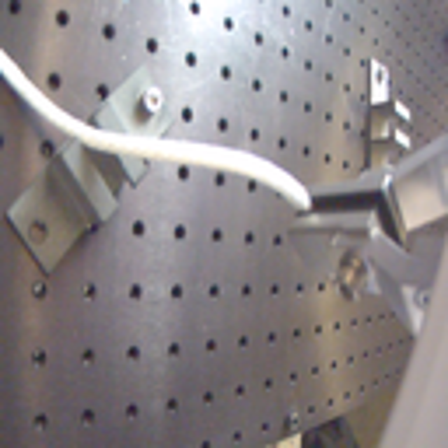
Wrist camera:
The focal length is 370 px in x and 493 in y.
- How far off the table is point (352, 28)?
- 0.0 inches.
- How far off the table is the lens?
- 7.0 inches.
